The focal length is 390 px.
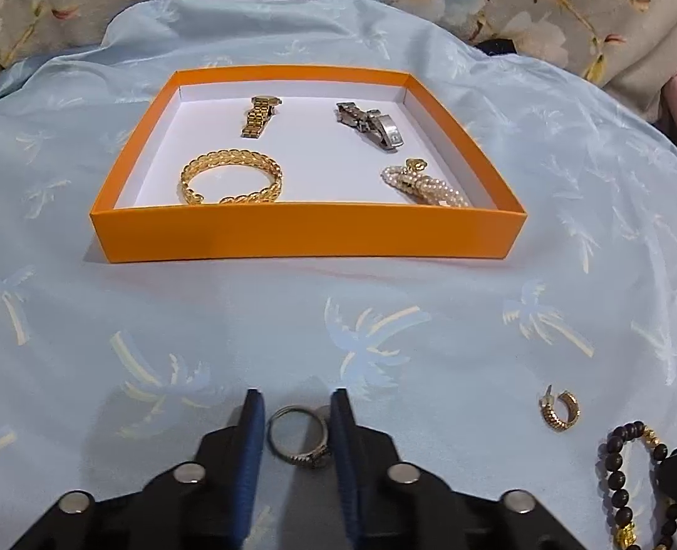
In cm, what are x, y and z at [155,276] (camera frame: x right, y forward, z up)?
(-8.2, 15.8, 0.0)

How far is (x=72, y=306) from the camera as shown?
0.459 ft

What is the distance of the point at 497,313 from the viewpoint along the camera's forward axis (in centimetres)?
17.0

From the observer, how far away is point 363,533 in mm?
63

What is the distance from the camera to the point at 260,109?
266mm

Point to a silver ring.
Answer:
(299, 435)

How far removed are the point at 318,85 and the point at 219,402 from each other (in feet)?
0.912

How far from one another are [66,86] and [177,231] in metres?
0.323

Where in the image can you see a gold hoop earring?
(560,408)

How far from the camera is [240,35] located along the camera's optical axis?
35.8 centimetres

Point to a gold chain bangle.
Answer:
(231, 178)

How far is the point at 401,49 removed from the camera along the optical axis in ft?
1.183

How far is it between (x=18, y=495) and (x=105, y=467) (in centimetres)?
3.9

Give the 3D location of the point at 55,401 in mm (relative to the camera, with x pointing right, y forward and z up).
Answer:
(-105, 110, -46)

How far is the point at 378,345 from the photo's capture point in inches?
5.88

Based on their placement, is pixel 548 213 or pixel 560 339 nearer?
pixel 560 339

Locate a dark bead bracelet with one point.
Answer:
(617,495)

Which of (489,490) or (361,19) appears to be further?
(361,19)

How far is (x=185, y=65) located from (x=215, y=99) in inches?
3.43

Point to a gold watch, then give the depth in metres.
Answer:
[260, 115], 0.262 metres

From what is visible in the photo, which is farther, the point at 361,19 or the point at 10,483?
the point at 361,19

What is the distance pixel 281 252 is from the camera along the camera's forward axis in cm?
17.3

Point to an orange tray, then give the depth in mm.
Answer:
(309, 235), 168 mm
